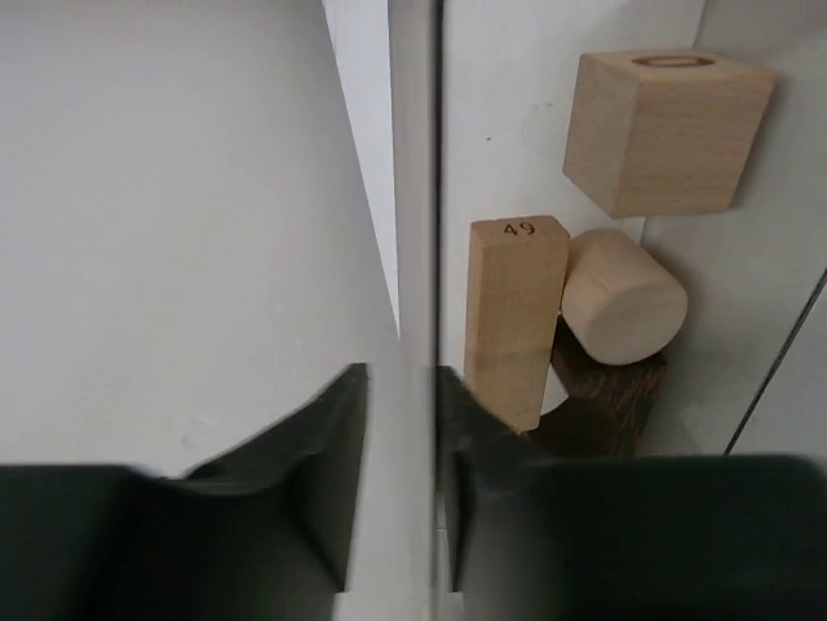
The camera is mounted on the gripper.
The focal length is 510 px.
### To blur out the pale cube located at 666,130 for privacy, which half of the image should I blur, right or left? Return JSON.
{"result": "right"}

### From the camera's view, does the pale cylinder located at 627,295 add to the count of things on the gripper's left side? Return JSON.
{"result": "no"}

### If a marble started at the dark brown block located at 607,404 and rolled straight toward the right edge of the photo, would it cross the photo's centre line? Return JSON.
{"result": "no"}

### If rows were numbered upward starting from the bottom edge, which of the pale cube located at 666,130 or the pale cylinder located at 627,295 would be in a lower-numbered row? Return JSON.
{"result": "the pale cylinder"}

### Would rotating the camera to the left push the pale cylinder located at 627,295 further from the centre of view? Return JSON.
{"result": "yes"}

